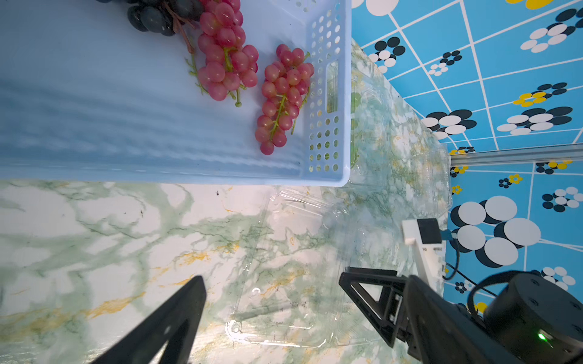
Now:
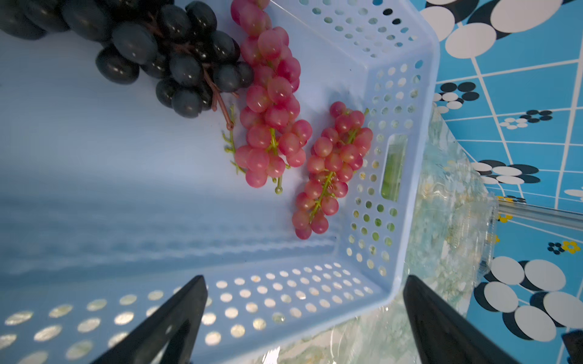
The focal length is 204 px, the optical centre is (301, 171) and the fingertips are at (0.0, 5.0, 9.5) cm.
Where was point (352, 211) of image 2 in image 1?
[309, 137]
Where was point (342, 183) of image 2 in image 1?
[293, 105]
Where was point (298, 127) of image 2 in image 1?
[246, 50]
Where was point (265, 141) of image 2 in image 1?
[219, 56]
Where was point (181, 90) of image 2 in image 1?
[147, 6]
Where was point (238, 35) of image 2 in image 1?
out of view
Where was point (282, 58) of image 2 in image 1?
out of view
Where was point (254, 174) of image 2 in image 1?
[214, 85]
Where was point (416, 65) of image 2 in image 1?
[336, 8]
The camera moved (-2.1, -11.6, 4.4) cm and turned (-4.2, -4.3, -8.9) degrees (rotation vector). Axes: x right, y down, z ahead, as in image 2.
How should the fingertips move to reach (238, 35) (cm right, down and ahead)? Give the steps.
Same point in image 1: out of view, so can't triangulate
Depth by eye ≈ 17.6 cm
Right of the camera ≈ -5.5 cm
Down from the camera ≈ -11.0 cm
Offset = (right, down, depth) − fingertips = (-5.5, -11.0, 17.6) − (0.0, 5.0, 9.5) = (-5.5, -16.0, 8.1) cm
Between the fingers? no
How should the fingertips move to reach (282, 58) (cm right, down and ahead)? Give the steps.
Same point in image 1: out of view, so can't triangulate
Depth by eye ≈ 16.3 cm
Right of the camera ≈ -1.5 cm
Down from the camera ≈ -8.5 cm
Offset = (right, down, depth) − fingertips = (-1.5, -8.5, 16.3) − (0.0, 5.0, 9.5) = (-1.5, -13.5, 6.8) cm
Between the fingers? no
